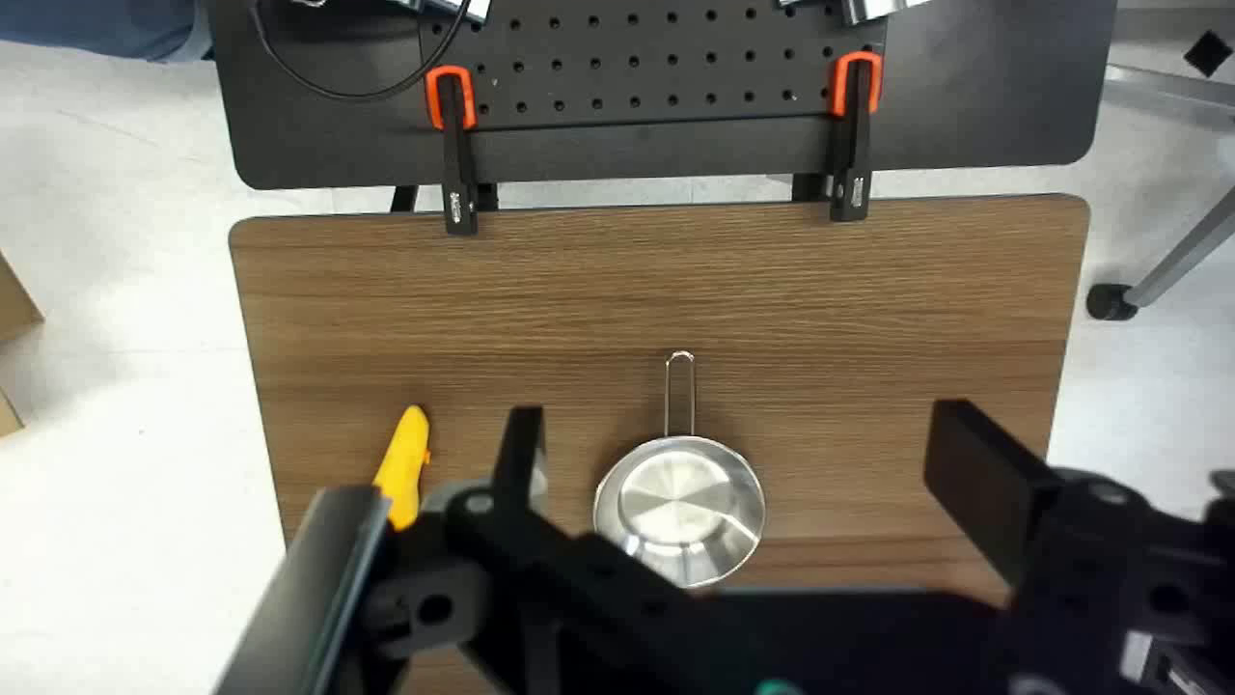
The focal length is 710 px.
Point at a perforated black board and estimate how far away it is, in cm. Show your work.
Position in the image: (576, 61)
Opposite edges: (466, 66), (879, 48)
Apparent size = √((879 - 466)² + (66 - 48)²) = 413 px
Physical size ≈ 26.9 cm
Depth = focal length · physical size / apparent size = 710 · 26.9 / 413 = 46.2 cm
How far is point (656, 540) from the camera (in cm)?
58.3
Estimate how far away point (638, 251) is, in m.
0.513
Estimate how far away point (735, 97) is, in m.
0.471
